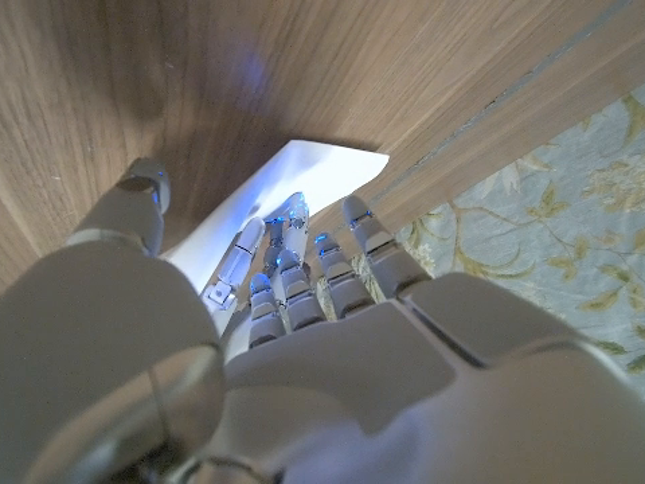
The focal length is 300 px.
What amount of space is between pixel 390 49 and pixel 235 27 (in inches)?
3.56

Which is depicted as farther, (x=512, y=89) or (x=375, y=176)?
(x=375, y=176)

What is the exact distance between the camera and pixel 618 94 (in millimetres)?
412

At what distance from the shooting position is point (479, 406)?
53 millimetres

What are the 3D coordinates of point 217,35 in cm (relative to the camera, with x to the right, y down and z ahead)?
(-4.4, -7.8, 12.1)

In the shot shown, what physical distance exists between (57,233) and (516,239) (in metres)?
0.618

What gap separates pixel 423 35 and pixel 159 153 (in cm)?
16.1

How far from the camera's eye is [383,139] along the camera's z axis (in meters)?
0.269

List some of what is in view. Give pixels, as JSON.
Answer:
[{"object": "sheet", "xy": [308, 182]}]

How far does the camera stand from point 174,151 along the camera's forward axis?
0.562 ft

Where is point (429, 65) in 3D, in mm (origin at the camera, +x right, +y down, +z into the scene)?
(66, -103, 202)

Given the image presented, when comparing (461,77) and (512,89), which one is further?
(512,89)

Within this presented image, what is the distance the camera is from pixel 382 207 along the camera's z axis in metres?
0.473

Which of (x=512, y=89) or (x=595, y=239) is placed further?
(x=595, y=239)

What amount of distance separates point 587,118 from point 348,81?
1.439 ft

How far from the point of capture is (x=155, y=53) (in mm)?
116

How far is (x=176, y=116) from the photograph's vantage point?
149mm

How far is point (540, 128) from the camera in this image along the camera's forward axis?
1.365ft
